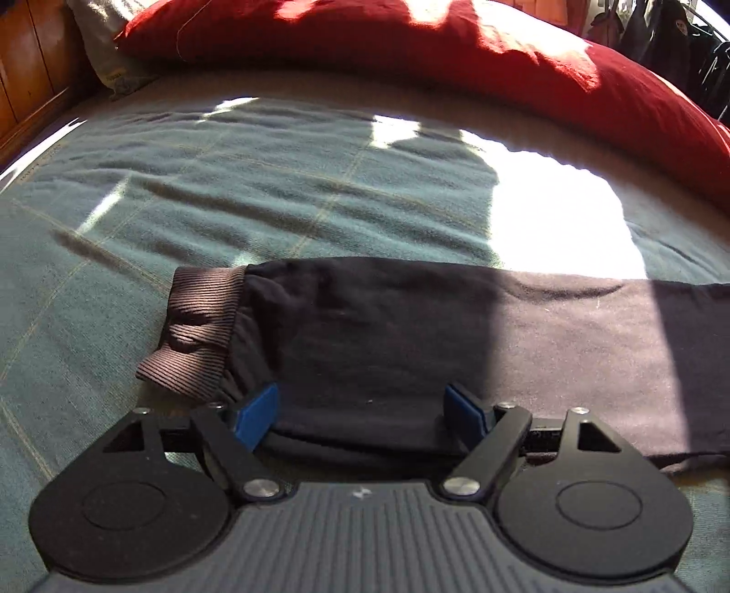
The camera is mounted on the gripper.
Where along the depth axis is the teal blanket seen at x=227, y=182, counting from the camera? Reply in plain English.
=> It's about 26.2 cm away.
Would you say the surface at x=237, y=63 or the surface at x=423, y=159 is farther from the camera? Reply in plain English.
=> The surface at x=237, y=63 is more distant.
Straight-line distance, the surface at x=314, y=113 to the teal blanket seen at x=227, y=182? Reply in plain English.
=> roughly 15.6 cm
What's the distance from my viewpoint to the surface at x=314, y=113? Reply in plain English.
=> About 34.5 cm.
